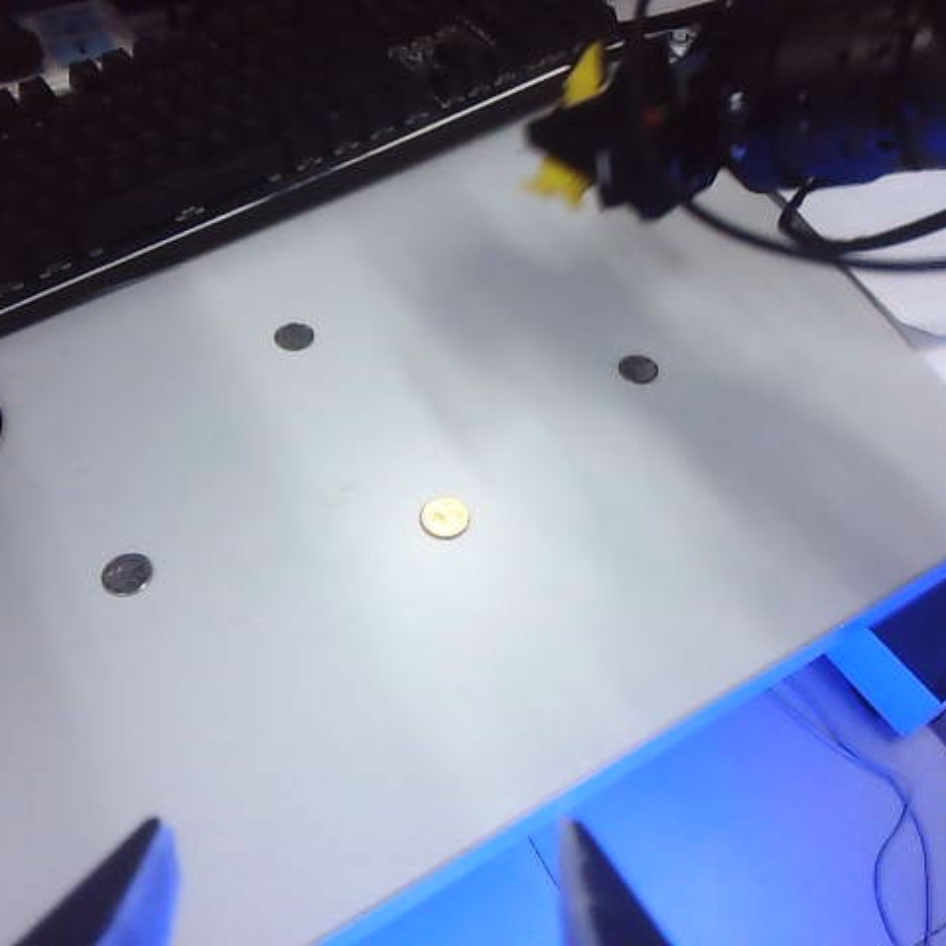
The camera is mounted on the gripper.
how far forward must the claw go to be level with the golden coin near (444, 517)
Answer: 0.247 m forward.
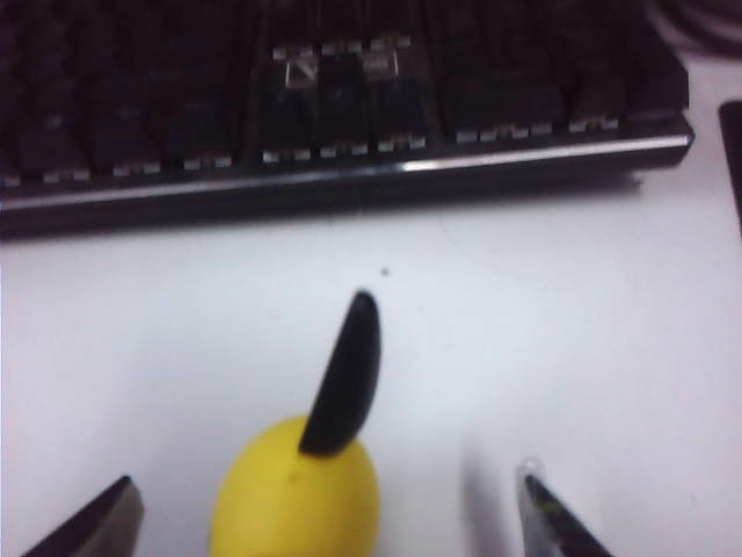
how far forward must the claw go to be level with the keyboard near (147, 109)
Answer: 0.112 m forward.
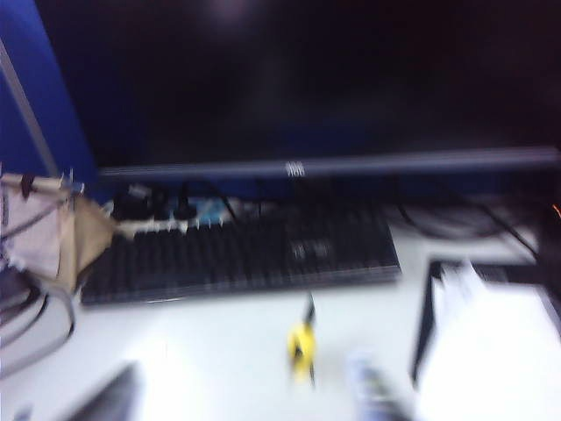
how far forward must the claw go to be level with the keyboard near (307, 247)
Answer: 0.365 m forward.
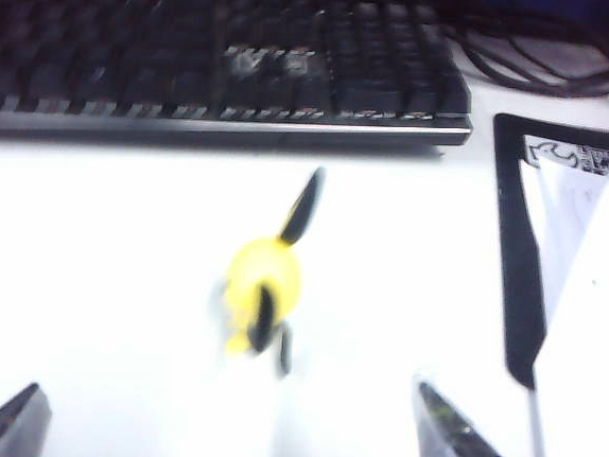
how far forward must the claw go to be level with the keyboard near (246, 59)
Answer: 0.220 m forward.
